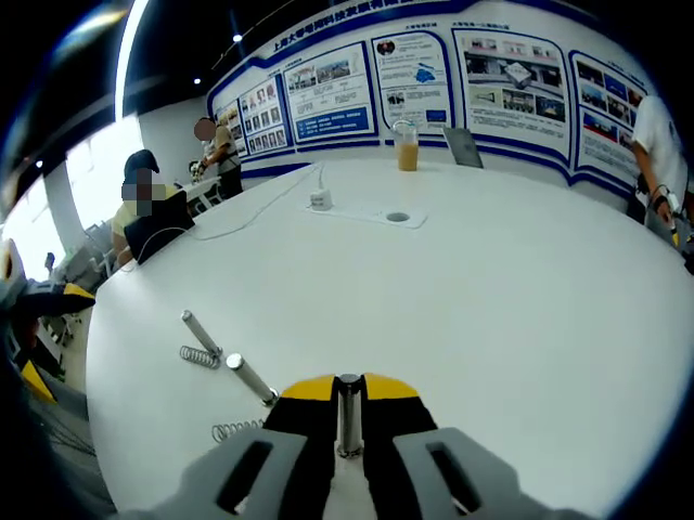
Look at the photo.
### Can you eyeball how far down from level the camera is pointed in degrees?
33 degrees.

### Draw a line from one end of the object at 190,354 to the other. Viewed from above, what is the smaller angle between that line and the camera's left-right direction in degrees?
8 degrees.

